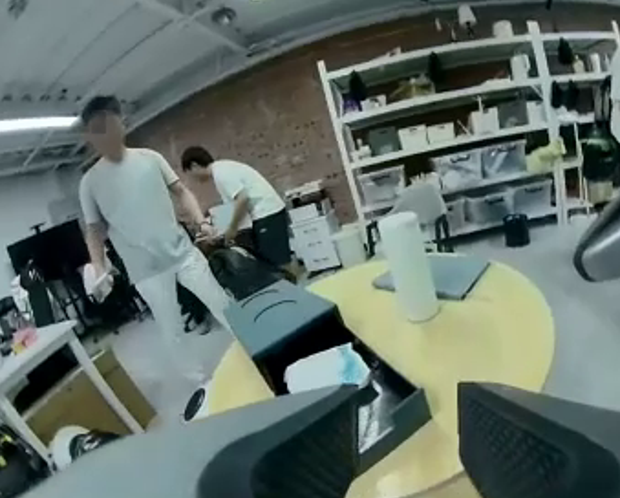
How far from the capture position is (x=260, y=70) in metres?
3.087

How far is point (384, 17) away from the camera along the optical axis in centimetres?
237.1

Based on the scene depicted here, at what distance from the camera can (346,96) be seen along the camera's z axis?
2545 millimetres

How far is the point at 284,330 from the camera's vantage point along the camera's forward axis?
0.417 m

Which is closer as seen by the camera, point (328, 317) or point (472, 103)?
point (328, 317)

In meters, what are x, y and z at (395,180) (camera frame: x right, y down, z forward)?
(0.748, -0.629, 2.358)

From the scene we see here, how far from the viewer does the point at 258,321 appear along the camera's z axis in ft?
1.587

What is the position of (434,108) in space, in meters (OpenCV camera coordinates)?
(1.122, -1.384, 2.305)

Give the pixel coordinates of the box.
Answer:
(346, 381)

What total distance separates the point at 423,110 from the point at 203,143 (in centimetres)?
275.7

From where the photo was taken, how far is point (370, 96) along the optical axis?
2.512 metres

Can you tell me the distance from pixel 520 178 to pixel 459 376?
2652mm

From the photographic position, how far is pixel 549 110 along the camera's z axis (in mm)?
1690

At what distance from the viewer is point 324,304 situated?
0.449m

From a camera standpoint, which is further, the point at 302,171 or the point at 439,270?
the point at 302,171

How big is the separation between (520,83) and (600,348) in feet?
7.540

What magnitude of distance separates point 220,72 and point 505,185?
352.8 cm

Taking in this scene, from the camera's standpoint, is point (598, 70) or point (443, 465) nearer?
point (443, 465)
